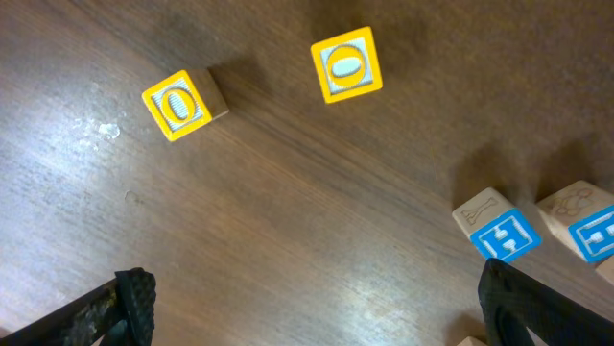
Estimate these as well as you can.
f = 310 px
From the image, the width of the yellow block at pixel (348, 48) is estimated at 1 inch.
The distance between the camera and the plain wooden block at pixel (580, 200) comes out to 7 inches.
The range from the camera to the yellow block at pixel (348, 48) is 6 inches.
